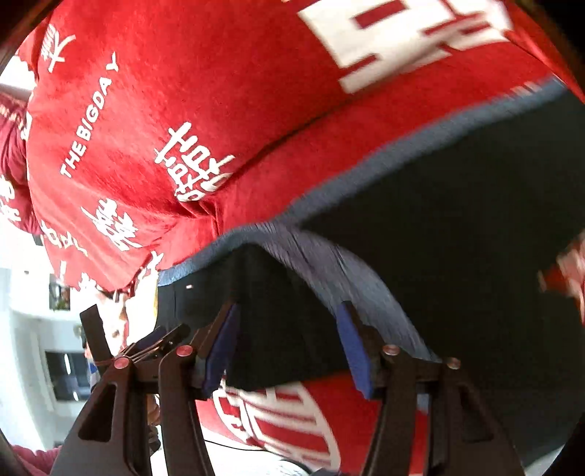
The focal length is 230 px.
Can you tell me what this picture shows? A black robotic gripper with blue fingertips is held over dark cloth with a grey edge, lying on red fabric printed with white writing.
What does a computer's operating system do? Manages hardware and runs programs
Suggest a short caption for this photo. Gripper reaching toward dark and red fabric
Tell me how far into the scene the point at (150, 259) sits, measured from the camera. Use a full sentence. The point at (150, 259) lies at roughly 0.642 metres from the camera.
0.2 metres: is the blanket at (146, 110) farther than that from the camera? yes
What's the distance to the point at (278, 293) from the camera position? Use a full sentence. The point at (278, 293) appears at a camera distance of 0.250 metres.
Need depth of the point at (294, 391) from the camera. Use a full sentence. Judging by eye, the point at (294, 391) is 0.215 metres from the camera.
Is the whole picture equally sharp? No, parts of it are blurry
